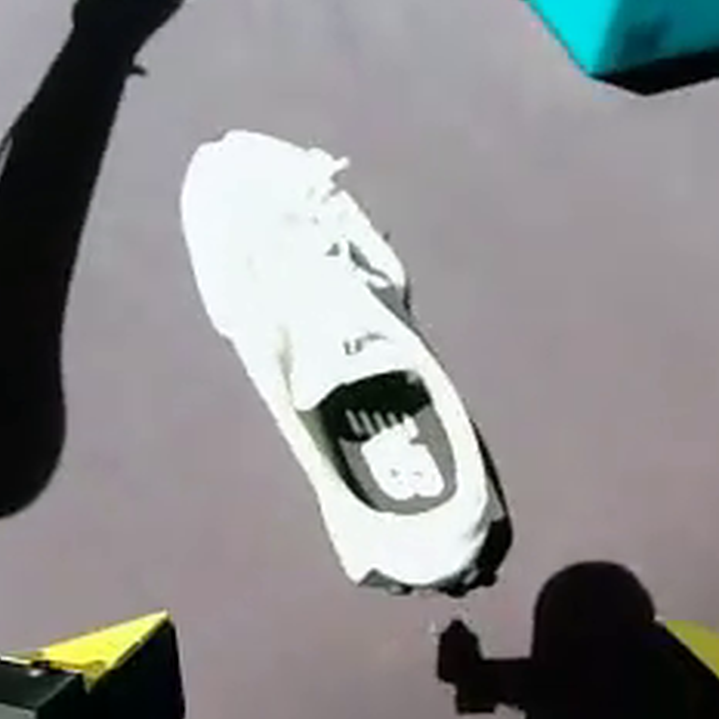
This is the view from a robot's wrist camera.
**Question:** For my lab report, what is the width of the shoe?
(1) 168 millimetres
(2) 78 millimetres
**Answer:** (2)

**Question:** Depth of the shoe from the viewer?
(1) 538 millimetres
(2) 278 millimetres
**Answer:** (2)

